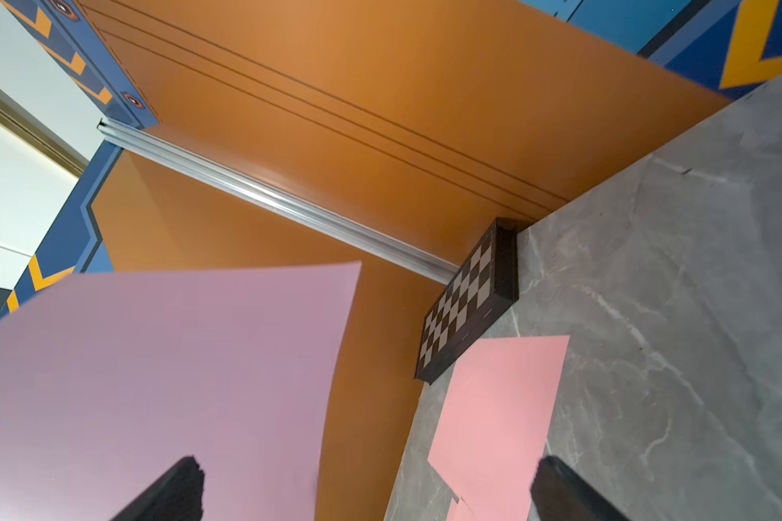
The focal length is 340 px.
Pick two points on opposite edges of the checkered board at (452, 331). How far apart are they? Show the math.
Real size ≈ 31.5 cm
Edge pixels: (419, 378), (515, 246)
Size in pixels = √((515 - 419)² + (378 - 246)²) = 163 px
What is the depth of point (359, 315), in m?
0.856
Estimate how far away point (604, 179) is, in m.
0.427
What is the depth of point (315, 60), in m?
0.430
